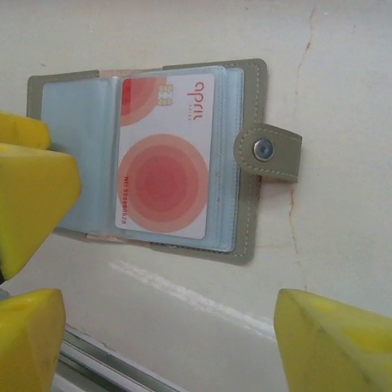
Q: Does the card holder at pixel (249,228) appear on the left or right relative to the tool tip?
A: Right, no doubt.
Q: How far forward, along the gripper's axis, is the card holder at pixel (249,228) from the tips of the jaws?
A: The card holder at pixel (249,228): 74 mm.
